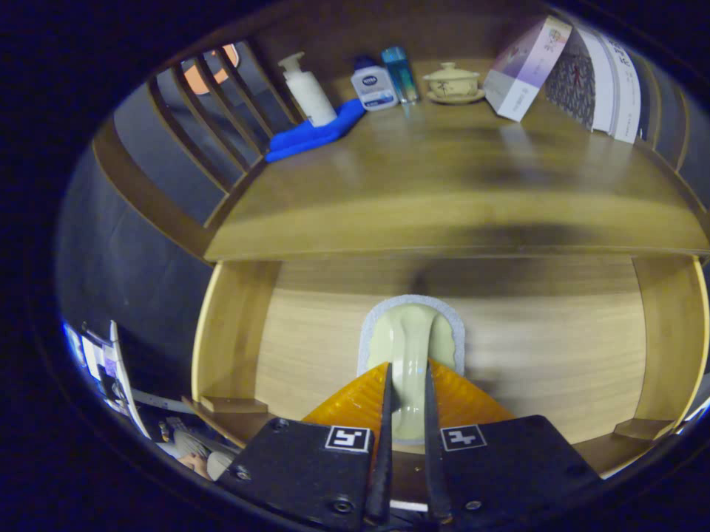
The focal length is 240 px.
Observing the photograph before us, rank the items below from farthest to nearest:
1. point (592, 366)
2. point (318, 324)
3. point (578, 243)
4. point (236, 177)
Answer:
point (236, 177)
point (318, 324)
point (592, 366)
point (578, 243)

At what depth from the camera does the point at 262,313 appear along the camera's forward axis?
32.1 centimetres

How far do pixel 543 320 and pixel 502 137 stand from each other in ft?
0.719

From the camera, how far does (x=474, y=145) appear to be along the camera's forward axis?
0.612ft

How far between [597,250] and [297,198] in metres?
0.268

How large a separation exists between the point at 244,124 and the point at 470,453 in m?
0.460

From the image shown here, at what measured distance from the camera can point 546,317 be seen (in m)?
0.176

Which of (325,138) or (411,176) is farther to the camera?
(325,138)

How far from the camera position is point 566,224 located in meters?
0.111

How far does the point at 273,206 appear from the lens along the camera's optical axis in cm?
25.6

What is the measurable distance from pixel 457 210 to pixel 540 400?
21.3cm

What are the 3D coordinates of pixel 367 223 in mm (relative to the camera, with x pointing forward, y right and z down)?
(181, 8, -37)

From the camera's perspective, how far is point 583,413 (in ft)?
0.341

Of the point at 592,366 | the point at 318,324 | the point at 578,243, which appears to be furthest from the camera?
the point at 318,324

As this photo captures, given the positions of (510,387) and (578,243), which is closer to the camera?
(578,243)

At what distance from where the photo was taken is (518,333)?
18.2 cm

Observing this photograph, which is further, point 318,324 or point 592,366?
point 318,324

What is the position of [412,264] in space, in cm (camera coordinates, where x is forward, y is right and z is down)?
(26.5, 6.3, -0.2)

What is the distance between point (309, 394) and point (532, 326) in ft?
0.840

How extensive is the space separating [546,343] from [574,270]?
10.0 cm

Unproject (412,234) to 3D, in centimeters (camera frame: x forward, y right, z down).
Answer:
(15.7, 3.8, -2.4)

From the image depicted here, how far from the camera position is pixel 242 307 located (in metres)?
0.293

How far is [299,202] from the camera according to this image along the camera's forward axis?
0.777 ft
